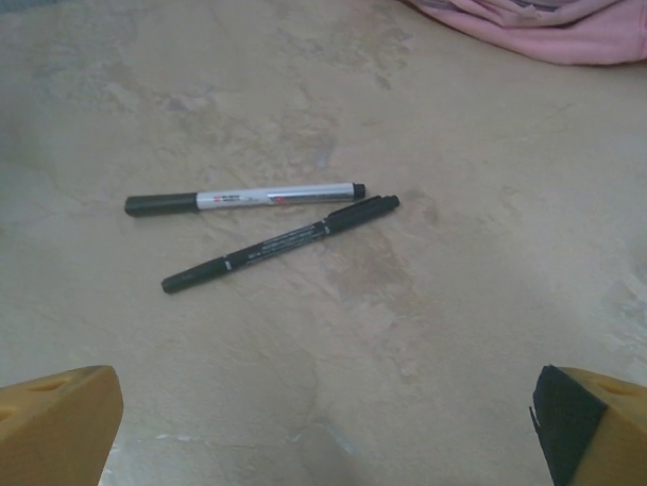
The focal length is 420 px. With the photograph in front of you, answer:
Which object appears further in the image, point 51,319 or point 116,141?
point 116,141

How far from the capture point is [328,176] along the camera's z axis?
27.2cm

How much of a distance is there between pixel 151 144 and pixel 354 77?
16.7 centimetres

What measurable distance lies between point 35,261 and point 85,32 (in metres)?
0.27

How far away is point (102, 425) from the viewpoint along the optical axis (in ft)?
0.29

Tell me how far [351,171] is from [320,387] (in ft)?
0.46

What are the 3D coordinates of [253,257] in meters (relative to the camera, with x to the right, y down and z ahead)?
(-0.038, 0.008, 0.228)

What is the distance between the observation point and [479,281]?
0.22 meters

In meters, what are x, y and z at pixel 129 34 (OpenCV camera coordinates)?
(-0.181, -0.194, 0.384)

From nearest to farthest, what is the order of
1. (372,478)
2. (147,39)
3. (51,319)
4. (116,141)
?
(372,478) → (51,319) → (116,141) → (147,39)

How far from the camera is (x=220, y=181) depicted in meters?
0.27

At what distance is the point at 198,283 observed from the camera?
0.22m

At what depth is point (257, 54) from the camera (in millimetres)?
361

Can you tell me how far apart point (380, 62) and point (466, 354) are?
0.26 m

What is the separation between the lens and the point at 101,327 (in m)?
0.21

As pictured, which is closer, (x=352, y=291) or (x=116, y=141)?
(x=352, y=291)

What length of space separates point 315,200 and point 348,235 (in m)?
0.03

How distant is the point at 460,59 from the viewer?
0.35m

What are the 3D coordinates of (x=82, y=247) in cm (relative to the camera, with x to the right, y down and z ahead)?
(-13.9, 0.2, 24.0)

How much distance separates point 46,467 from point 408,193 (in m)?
0.23

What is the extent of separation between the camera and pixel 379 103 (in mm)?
318

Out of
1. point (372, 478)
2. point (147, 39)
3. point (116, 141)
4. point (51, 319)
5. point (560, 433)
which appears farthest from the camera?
point (147, 39)

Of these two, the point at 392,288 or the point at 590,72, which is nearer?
the point at 392,288
